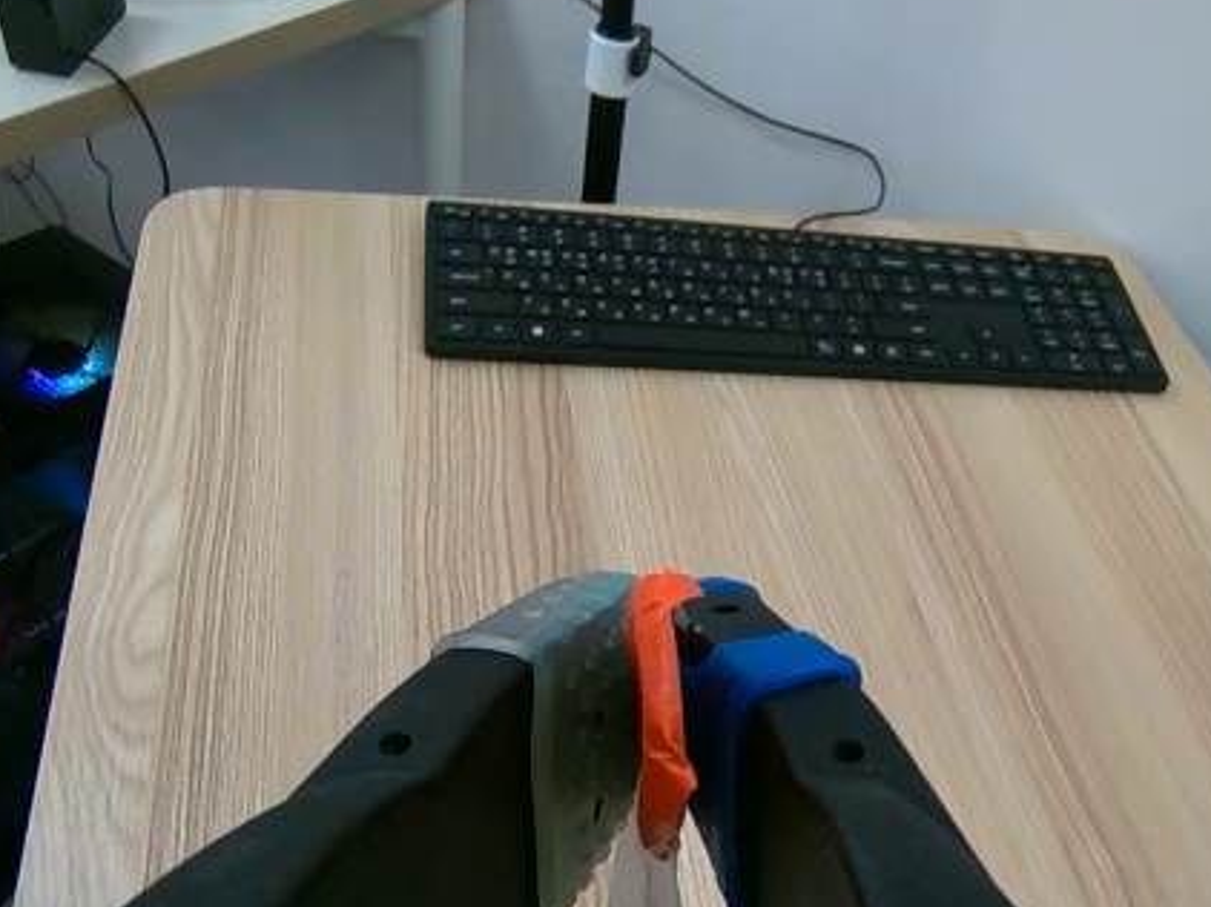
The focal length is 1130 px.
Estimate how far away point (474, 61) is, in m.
0.903
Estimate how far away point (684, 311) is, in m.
0.595
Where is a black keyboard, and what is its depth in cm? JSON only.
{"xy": [583, 288], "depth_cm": 58.7}
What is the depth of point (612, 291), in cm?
59.3
